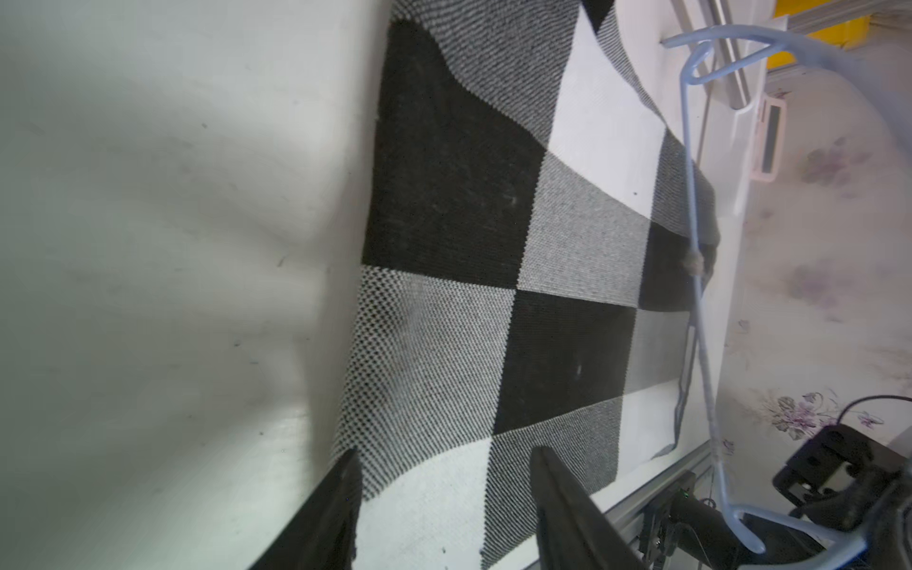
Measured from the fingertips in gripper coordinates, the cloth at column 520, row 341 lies 3.9 centimetres to the right, 2.0 centimetres down and 8.2 centimetres forward.
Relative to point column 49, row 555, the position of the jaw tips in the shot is higher.
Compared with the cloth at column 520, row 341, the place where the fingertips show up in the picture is lower.
